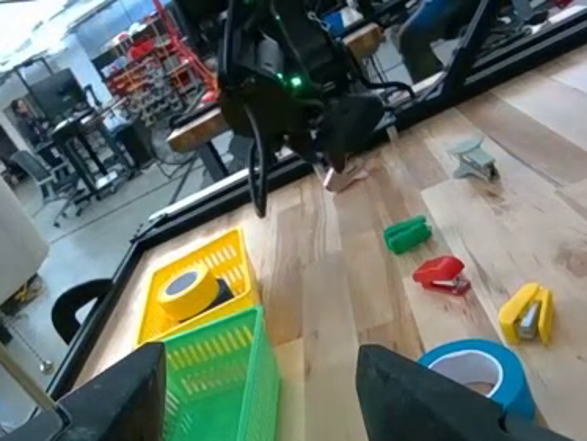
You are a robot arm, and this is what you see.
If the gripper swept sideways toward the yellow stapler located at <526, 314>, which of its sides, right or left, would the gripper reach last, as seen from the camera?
Right.
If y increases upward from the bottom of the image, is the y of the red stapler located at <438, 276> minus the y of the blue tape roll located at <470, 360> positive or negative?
Positive.
